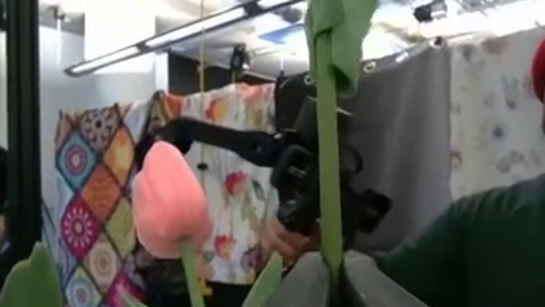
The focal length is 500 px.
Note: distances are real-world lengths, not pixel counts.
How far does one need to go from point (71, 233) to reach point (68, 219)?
0.343 ft

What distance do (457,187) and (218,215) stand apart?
52.92 inches

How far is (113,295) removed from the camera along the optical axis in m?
3.221

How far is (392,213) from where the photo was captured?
208.4cm

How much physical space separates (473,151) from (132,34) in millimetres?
3150

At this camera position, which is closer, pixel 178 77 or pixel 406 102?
pixel 406 102

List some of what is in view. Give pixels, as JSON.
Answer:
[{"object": "pink tulip", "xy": [328, 142]}]

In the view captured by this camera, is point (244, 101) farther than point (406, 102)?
Yes

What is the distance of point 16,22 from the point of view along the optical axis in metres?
0.744

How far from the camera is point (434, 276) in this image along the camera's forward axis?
779mm

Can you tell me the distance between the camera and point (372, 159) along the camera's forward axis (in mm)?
2207

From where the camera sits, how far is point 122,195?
3185 millimetres

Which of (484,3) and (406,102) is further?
(484,3)

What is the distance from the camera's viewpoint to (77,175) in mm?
3491

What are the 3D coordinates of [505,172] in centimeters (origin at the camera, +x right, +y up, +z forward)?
(83.7, -6.8, 176.4)

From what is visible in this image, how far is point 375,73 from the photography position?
7.430 feet

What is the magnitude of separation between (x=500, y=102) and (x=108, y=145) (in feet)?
7.903

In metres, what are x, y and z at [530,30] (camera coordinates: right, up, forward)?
(0.896, 0.427, 1.737)
